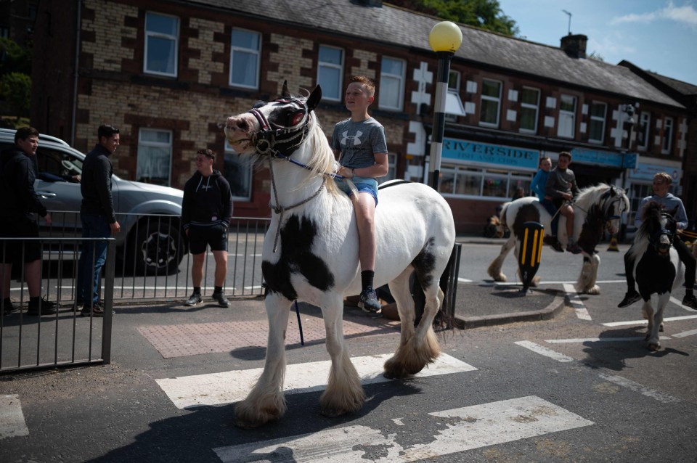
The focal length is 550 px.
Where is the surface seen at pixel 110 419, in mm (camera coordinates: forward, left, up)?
(3906, 1694, -1337)

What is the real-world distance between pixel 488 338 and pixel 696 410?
244 centimetres

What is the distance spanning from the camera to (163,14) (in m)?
17.7

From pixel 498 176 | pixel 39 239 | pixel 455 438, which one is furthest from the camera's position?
pixel 498 176

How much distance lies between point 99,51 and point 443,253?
50.9ft

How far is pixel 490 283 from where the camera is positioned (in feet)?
36.0

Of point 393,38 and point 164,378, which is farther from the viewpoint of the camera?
point 393,38

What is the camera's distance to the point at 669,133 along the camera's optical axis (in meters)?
31.3

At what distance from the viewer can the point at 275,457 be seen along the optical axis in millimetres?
3502

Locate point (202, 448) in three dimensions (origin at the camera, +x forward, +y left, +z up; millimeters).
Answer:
(3561, 946, -1412)

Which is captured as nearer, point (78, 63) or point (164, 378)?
point (164, 378)

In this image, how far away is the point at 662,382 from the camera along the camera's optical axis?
17.9 feet

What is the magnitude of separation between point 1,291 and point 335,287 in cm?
349

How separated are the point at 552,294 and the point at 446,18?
3288 cm

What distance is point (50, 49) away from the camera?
21.1 m

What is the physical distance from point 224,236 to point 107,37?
12.3m

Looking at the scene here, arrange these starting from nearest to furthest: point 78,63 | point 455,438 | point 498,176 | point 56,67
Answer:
point 455,438, point 78,63, point 56,67, point 498,176

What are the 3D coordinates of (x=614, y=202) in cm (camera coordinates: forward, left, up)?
(1026, -498, 55)

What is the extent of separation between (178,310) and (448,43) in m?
5.02

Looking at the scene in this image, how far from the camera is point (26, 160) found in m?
6.61

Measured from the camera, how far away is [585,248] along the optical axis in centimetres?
1055

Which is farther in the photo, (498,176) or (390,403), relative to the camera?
(498,176)

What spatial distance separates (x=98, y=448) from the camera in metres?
3.46
